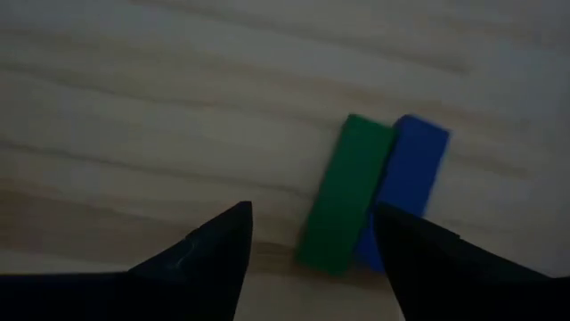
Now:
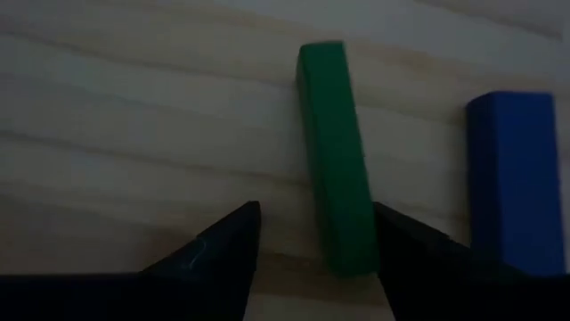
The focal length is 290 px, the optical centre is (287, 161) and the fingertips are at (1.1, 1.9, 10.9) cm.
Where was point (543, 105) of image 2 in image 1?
[438, 136]
